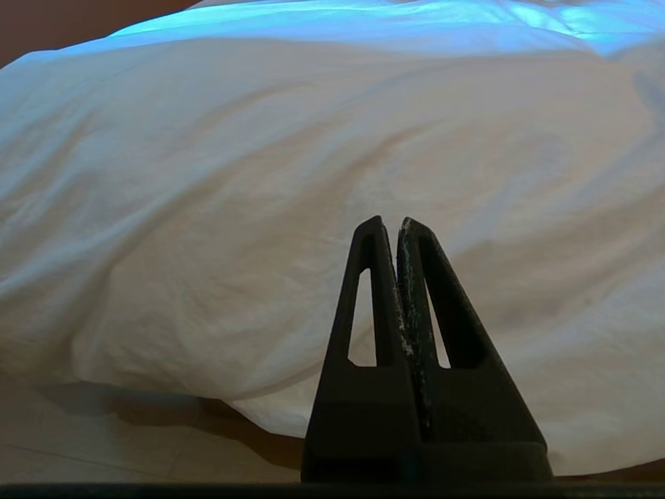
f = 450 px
From the camera's point of view, is the surface at 18,336 more than 100 cm away?
[1] No
[2] Yes
1
From the camera's point of view, is the surface at 99,361 more than 24 cm away?
[1] No
[2] Yes
2
From the camera's point of view, is the surface at 102,95 more than 120 cm away?
[1] No
[2] Yes
1
